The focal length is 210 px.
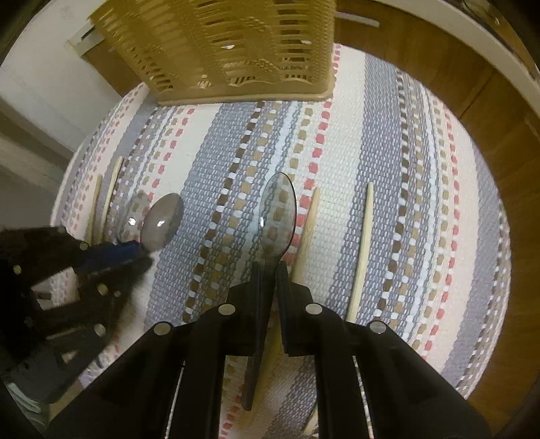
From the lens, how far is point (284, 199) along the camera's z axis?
0.457 ft

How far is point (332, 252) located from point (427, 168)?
0.345 ft

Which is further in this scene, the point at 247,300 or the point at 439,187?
the point at 439,187

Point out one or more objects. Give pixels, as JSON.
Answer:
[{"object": "clear spoon", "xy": [277, 213]}]

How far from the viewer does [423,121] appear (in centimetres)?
13.4

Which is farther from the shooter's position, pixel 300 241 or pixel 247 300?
pixel 300 241

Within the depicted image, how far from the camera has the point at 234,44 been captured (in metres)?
0.11

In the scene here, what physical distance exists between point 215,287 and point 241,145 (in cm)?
10.8

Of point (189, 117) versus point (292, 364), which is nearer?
point (292, 364)

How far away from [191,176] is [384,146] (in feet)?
0.51

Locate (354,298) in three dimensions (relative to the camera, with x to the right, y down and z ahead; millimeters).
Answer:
(54, 49, 116)

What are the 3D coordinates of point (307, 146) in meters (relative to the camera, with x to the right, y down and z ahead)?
(0.029, -0.054, 0.145)

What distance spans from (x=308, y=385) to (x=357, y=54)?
311 mm

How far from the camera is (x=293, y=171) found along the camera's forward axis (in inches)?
5.60

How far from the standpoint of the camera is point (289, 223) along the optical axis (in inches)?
5.32

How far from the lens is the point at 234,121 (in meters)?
0.16

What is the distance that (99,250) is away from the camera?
103mm

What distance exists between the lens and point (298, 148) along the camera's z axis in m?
0.15
